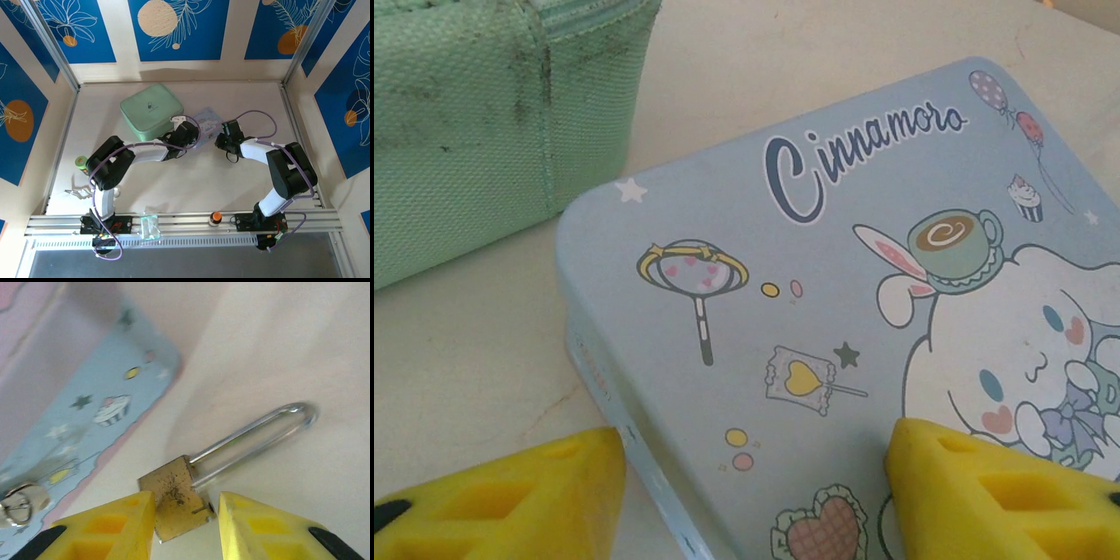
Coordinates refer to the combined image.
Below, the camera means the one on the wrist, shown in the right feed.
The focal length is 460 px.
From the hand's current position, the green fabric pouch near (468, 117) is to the left.
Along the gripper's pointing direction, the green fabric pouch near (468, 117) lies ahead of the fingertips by 36 mm.
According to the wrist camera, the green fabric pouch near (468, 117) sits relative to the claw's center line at 61 mm up.
